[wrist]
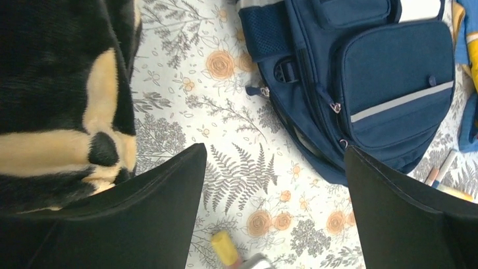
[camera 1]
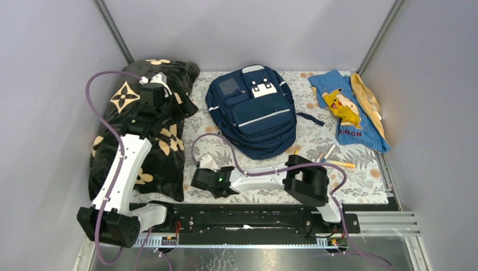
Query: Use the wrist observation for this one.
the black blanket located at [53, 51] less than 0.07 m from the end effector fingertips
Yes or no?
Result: no
